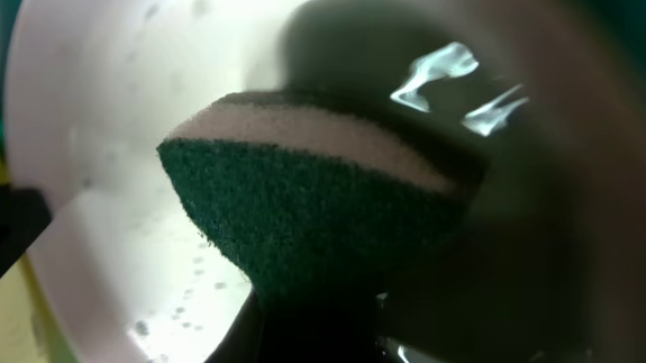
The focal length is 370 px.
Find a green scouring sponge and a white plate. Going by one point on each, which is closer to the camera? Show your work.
Green scouring sponge: pixel (320, 203), depth ~ 6.3 cm
White plate: pixel (145, 32), depth ~ 10.1 cm
Depths: 6.3 < 10.1
Answer: green scouring sponge
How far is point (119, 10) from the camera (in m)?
0.101
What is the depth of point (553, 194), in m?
0.067
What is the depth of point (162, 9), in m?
0.095
